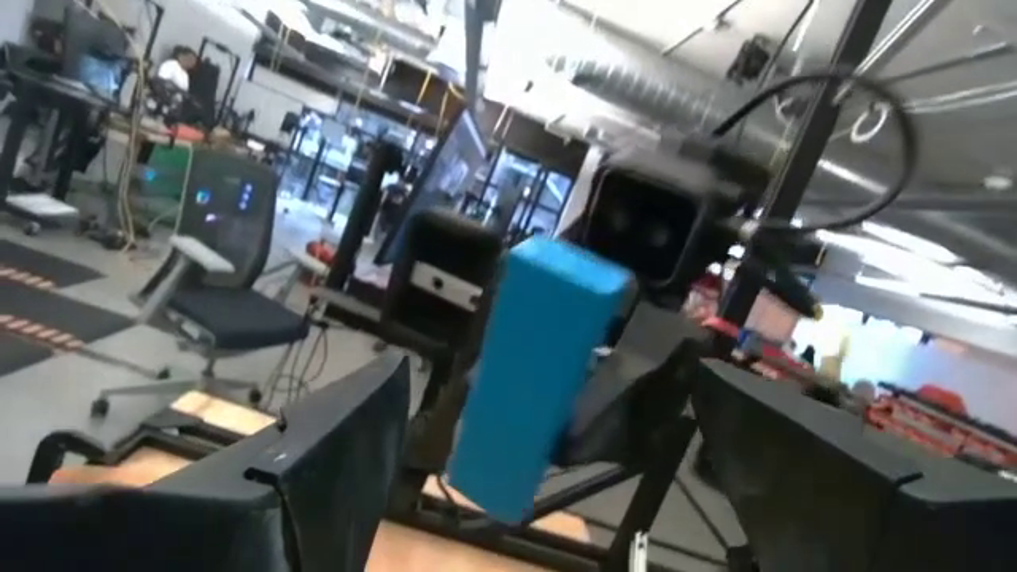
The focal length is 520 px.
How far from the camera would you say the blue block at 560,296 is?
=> I'd say 118 millimetres.
